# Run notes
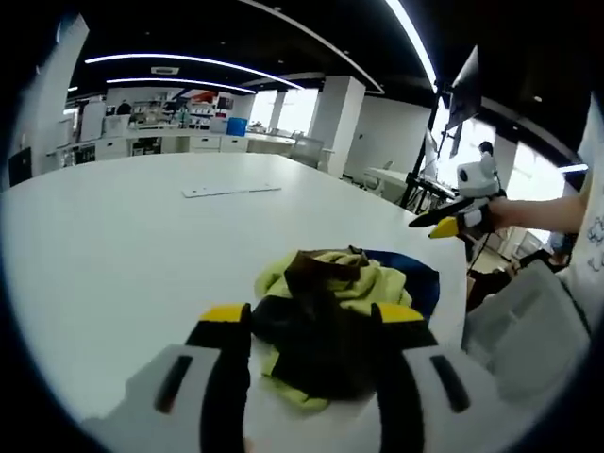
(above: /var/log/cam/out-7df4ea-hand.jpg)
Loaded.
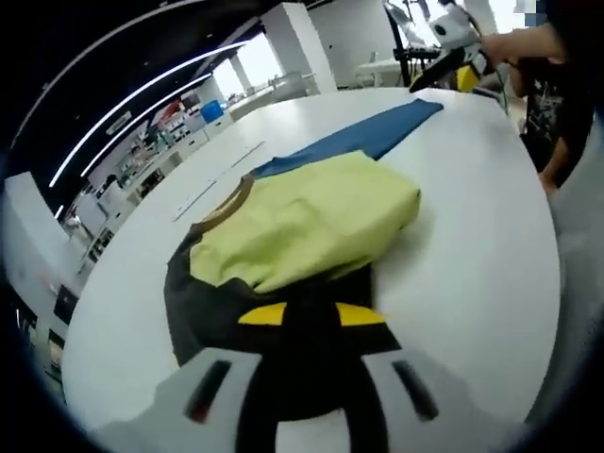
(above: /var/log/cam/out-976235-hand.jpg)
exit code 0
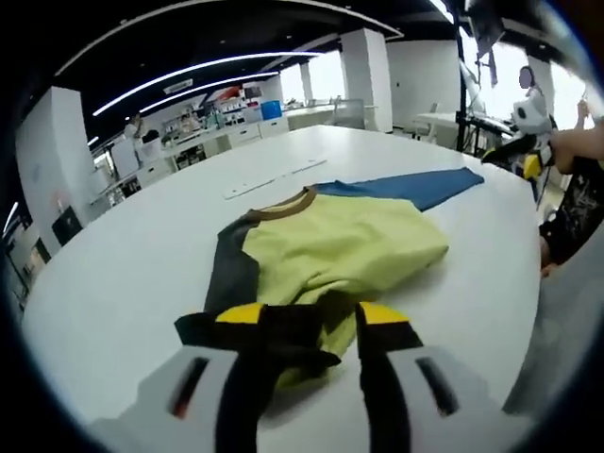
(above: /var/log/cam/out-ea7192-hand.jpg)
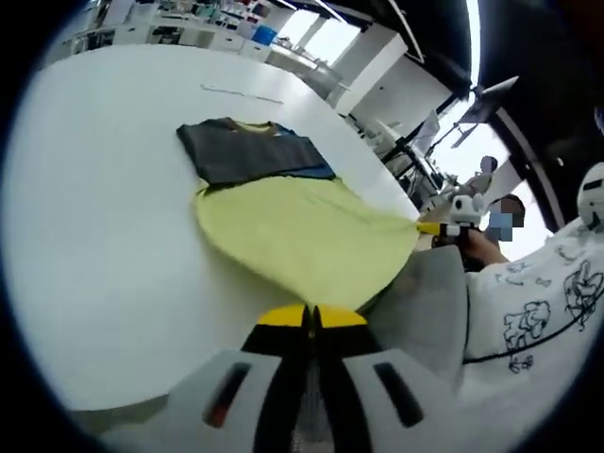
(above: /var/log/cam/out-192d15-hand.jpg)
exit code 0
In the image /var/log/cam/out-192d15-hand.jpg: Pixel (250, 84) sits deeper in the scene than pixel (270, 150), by 0.187 m.
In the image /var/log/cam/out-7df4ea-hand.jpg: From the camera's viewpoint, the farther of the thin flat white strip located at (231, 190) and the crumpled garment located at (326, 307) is the thin flat white strip.
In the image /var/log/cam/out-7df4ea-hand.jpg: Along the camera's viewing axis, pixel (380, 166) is 4.643 m out.
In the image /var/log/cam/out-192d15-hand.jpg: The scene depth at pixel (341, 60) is 3.361 m.
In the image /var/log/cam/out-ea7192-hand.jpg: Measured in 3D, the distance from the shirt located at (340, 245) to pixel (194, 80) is 6.546 m.
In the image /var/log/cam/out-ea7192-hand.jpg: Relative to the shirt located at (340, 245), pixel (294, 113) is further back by 2.416 m.
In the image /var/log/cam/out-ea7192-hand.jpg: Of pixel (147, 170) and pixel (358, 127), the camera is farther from pixel (358, 127).
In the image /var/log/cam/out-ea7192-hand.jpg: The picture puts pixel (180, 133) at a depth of 4.407 m.
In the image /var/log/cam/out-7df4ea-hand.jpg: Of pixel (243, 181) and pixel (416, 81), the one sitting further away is pixel (416, 81).
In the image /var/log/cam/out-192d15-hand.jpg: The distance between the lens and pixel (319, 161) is 0.458 m.
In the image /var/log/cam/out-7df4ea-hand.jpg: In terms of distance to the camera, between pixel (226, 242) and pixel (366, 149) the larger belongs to pixel (366, 149).
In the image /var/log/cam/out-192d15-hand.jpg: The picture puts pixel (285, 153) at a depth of 0.400 m.
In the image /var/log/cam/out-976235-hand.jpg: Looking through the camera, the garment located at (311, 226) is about 0.150 m away.
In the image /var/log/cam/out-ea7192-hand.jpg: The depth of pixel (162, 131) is 4.375 m.
